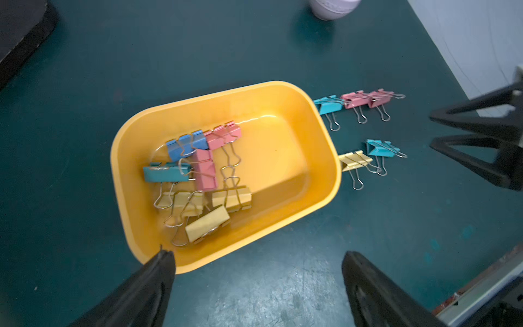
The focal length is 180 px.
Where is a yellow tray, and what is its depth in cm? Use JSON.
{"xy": [289, 170], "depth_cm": 27.9}
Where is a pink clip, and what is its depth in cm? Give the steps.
Position in the image: (226, 133)
Edge pixels: (207, 141), (239, 128)
Apparent span = √((239 − 207)² + (141 − 128)²) = 35 px
True span ≈ 4.9 cm
Depth = focal length × true span ÷ apparent span = 180 × 4.9 ÷ 35 = 25.2 cm
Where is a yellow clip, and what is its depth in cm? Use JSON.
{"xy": [216, 218], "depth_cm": 21.8}
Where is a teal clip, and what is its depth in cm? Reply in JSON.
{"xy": [160, 173], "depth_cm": 22.2}
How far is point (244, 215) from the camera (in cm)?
24.6
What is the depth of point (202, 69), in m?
0.298
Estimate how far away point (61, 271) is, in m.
0.196
